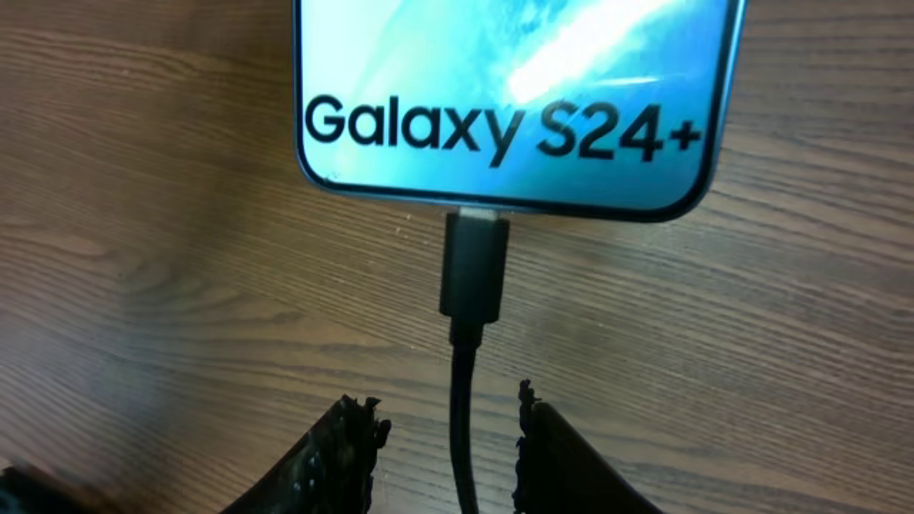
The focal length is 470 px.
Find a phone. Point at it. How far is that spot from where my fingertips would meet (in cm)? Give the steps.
Where the fingertips would meet: pixel (451, 425), depth ≈ 9.5 cm
Phone: pixel (537, 106), depth ≈ 7.6 cm
Ahead = object depth - fingertip depth = 7.6 - 9.5 = -1.9 cm
Right of the fingertips ≈ 1.4 cm
Down from the fingertips ≈ -5.9 cm
Straight-line distance = √(ahead² + right² + down²) = √((-1.9)² + 1.4² + (-5.9)²) = 6.4 cm
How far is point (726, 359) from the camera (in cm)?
23.6
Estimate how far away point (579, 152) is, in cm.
7.6
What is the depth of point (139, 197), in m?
0.359
